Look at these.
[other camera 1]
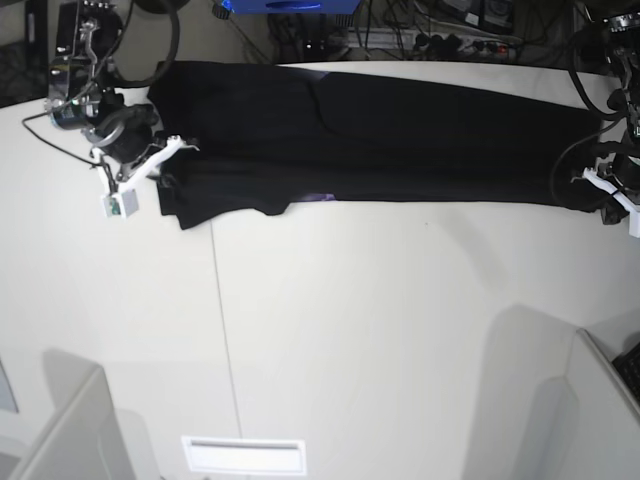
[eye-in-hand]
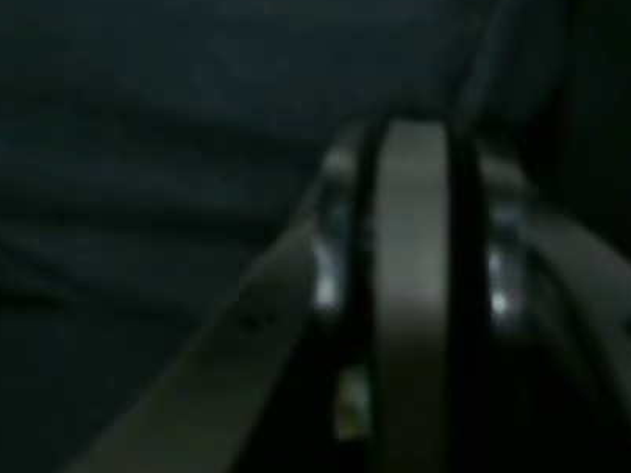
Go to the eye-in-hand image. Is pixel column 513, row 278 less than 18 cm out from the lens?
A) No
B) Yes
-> B) Yes
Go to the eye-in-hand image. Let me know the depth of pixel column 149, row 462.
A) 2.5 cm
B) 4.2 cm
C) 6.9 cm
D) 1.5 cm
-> C) 6.9 cm
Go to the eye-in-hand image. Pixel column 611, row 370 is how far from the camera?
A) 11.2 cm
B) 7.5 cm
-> B) 7.5 cm
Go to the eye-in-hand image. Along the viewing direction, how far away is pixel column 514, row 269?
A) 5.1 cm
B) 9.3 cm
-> B) 9.3 cm
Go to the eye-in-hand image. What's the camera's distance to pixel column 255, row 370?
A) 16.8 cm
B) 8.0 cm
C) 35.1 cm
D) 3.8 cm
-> B) 8.0 cm
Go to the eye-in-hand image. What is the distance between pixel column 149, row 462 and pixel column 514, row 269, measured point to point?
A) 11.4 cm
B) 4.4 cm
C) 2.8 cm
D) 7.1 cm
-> B) 4.4 cm
